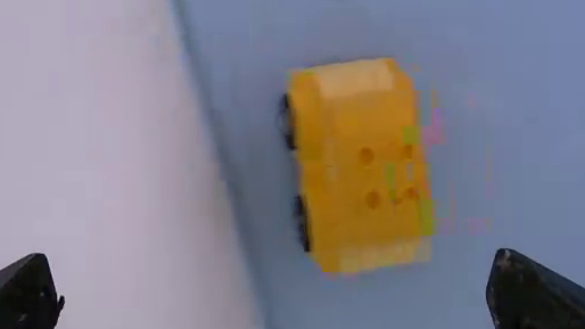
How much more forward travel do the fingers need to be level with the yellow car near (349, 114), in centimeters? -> 10.0
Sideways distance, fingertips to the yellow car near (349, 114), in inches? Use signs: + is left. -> -1.3
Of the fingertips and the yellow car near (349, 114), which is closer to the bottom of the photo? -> the fingertips
